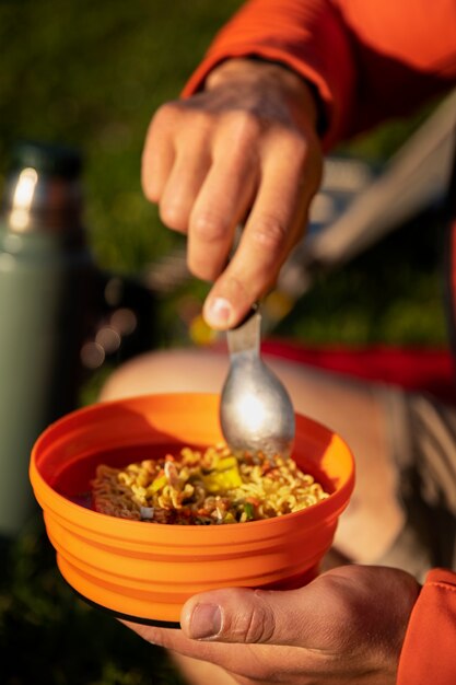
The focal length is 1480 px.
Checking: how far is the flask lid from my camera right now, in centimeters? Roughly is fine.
106
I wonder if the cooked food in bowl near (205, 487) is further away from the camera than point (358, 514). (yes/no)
No
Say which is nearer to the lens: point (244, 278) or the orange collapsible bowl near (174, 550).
orange collapsible bowl near (174, 550)
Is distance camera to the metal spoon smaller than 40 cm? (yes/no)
No
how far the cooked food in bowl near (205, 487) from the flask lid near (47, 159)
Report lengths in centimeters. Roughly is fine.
39
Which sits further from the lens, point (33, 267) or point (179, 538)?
point (33, 267)
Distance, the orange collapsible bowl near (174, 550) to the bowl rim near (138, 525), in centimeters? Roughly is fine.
2
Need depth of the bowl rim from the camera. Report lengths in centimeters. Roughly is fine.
66
